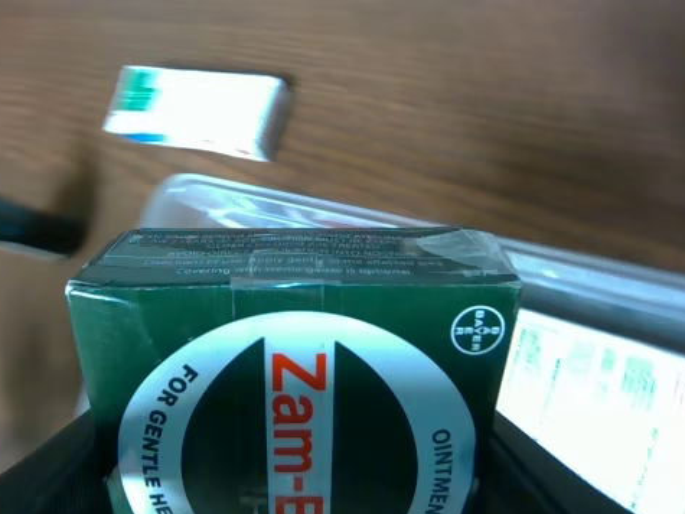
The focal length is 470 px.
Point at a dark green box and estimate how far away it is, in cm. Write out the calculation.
Location: (293, 348)
Edge pixels: (84, 375), (501, 372)
Size in pixels = √((501 - 84)² + (375 - 372)²) = 417 px
Real size ≈ 6.1 cm
Depth = focal length · real size / size in pixels = 470 · 6.1 / 417 = 6.9 cm
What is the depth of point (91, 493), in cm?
7.2
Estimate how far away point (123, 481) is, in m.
0.074
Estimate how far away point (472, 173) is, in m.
0.266
